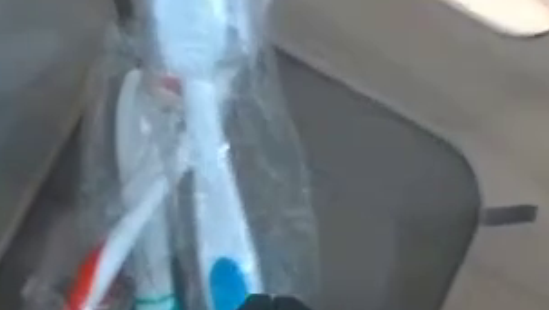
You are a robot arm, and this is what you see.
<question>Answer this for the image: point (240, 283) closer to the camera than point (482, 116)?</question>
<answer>Yes.</answer>
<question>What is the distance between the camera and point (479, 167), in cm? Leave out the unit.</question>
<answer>18.3</answer>
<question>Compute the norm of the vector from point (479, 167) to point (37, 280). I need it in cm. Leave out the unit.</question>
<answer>13.3</answer>
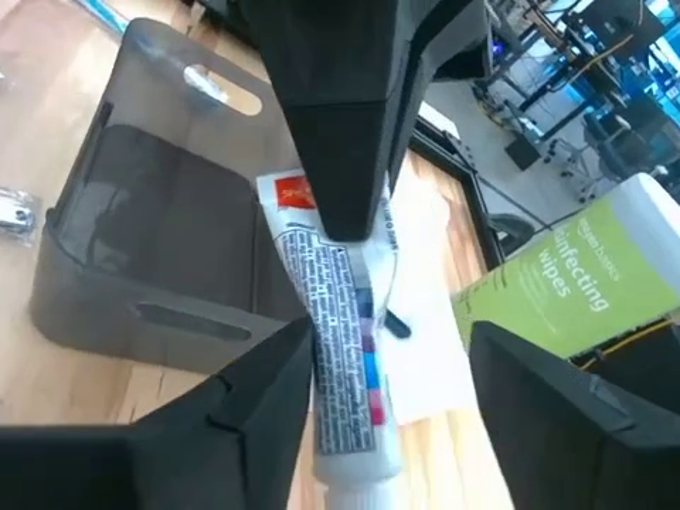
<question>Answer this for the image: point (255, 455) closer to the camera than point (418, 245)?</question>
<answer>Yes.</answer>
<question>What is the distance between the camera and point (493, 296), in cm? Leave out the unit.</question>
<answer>40.9</answer>
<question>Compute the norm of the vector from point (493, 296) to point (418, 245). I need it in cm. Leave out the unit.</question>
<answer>8.2</answer>
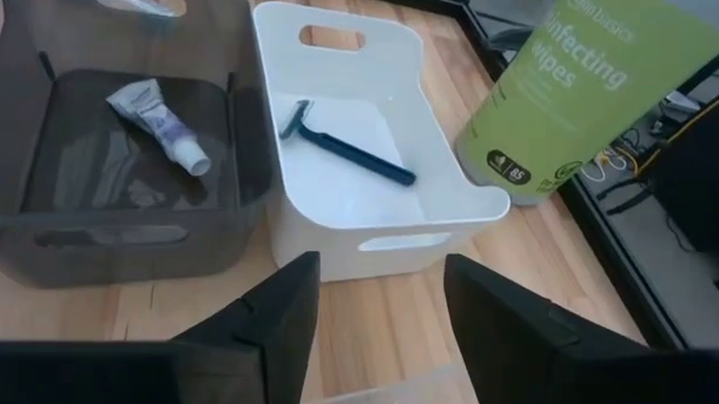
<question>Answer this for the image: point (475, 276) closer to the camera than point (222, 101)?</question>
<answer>Yes.</answer>
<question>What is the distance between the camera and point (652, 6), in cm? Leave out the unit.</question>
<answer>22.3</answer>
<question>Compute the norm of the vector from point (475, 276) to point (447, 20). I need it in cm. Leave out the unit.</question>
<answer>54.4</answer>
